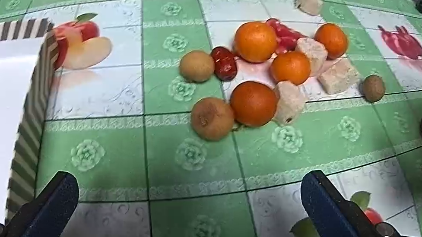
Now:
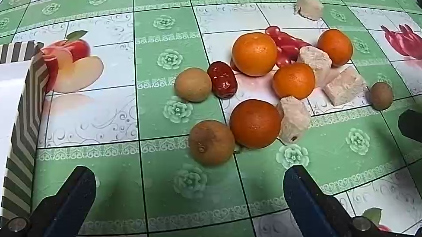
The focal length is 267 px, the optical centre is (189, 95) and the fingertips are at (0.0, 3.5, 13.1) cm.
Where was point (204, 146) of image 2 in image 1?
[205, 120]
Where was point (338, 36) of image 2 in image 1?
[335, 30]
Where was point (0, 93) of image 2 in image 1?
[12, 67]
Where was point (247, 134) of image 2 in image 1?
[245, 113]
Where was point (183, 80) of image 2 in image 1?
[187, 62]
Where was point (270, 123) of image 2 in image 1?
[267, 104]
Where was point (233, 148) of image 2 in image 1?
[232, 126]
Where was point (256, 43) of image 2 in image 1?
[257, 31]
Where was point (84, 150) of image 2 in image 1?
[91, 122]
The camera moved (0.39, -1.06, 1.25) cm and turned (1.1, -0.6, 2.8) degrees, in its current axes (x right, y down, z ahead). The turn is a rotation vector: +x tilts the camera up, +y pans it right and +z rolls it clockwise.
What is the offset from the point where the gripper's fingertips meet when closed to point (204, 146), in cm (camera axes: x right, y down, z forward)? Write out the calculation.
Same point in image 1: (205, 120)
Lens distortion: small
Corrected for the turn = (205, 120) rotated by (-1.1, 0.6, -2.8) degrees = (209, 124)
Shift in y = 124 − 146 = -22 px
Pixels from centre = 124 − 95 = 29 px
Depth = (focal length × move down − pixels from centre × move ahead) / shift = (267 × (-1.06) − 29 × 1.25) / (-22) = (-283.02 − 36.25) / (-22) = -319.27 / (-22) = 14.5 cm
Right of the camera = (x − centre x) × depth / focal length = (204 − 189) × 14.5 / 267 = 0.8 cm
Down from the camera = (y − centre y) × depth / focal length = (146 − 95) × 14.5 / 267 = 2.8 cm
From the fingertips = (right, down, depth) − fingertips = (0.8, 2.8, 14.5) − (0.0, 3.5, 13.1) = (0.8, -0.7, 1.4) cm
Between the fingers? no
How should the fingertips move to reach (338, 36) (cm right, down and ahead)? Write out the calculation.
Same point in image 1: (335, 30)
Lens distortion: too large to triangulate
Depth by eye ≈ 19.1 cm
Right of the camera ≈ 12.3 cm
Down from the camera ≈ -4.9 cm
From the fingertips = (right, down, depth) − fingertips = (12.3, -4.9, 19.1) − (0.0, 3.5, 13.1) = (12.3, -8.4, 6.0) cm
Between the fingers? no
